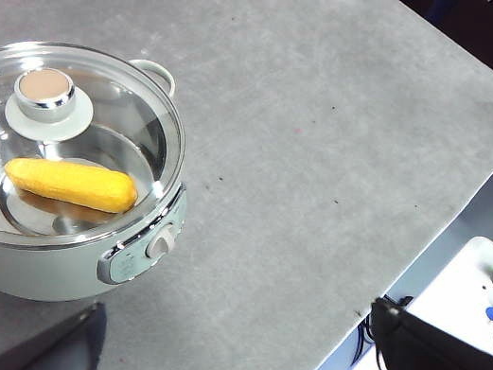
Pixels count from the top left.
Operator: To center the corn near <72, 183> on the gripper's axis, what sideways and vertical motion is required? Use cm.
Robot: 16.3 centimeters to the left and 3.5 centimeters down
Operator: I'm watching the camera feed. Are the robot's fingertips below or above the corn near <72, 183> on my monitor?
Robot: below
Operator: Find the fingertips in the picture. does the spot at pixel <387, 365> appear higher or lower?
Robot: lower
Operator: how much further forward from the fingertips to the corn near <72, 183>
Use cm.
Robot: 29.5 centimeters
